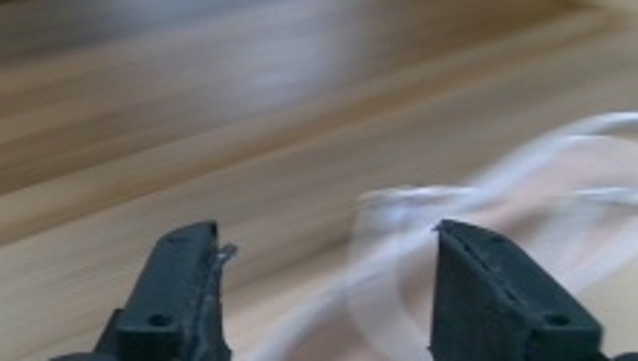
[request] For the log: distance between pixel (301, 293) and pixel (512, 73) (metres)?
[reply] As the crow flies, pixel (301, 293) to pixel (512, 73) is 0.228 m.
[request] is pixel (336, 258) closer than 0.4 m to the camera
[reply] yes
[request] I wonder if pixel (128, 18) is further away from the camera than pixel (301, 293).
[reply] yes
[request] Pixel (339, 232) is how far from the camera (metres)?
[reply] From where the picture was taken, pixel (339, 232) is about 0.298 m away.
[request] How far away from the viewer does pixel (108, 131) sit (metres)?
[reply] Along the camera's viewing axis, pixel (108, 131) is 0.326 m out.
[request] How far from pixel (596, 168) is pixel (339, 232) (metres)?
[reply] The straight-line distance between pixel (339, 232) and pixel (596, 168) is 0.112 m.
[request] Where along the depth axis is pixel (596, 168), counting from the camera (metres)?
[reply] Pixel (596, 168) appears at a camera distance of 0.246 m.
